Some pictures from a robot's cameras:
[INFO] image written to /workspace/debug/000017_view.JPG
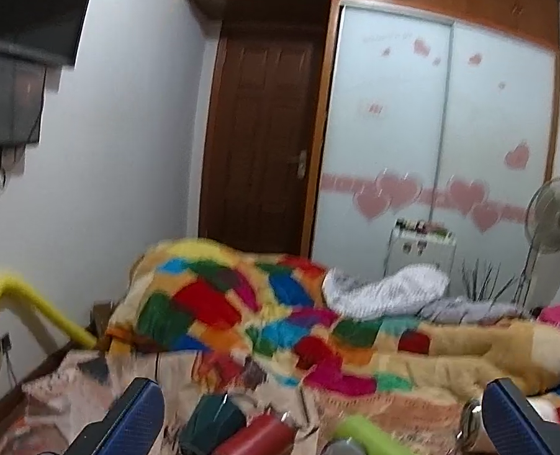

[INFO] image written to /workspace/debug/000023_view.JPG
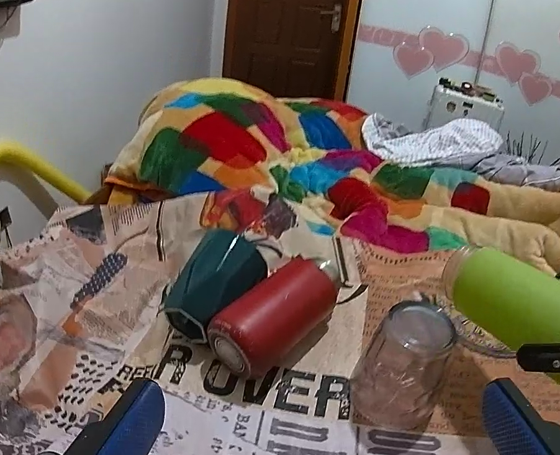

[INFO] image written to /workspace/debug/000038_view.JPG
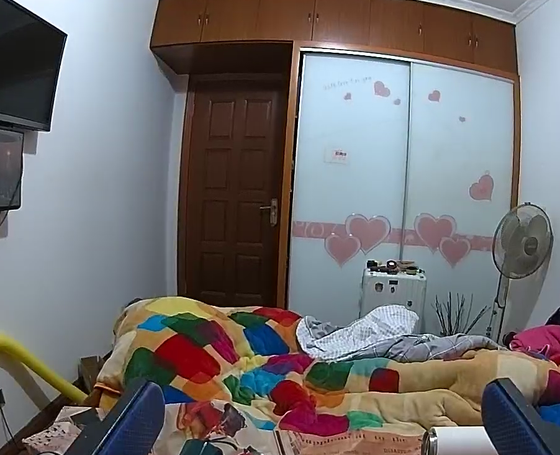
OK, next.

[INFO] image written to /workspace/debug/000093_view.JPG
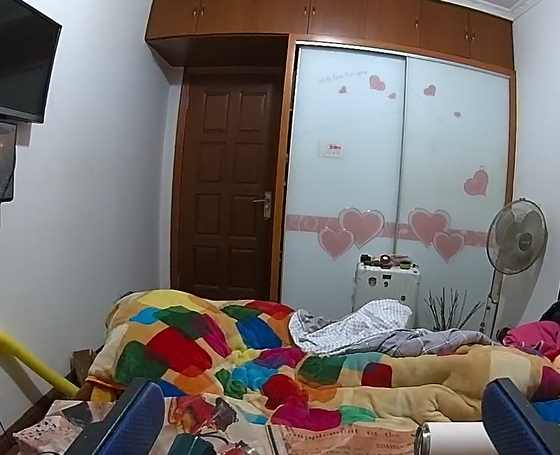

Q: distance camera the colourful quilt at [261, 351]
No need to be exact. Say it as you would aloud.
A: Four feet
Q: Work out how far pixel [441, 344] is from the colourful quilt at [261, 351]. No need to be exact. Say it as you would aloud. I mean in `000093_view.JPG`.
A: Two feet
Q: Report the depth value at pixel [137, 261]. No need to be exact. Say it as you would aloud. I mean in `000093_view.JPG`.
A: Nine feet
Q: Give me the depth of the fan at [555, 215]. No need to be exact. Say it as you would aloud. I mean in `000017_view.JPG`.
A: Five feet
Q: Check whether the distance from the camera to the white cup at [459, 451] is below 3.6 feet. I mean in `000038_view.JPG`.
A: Yep
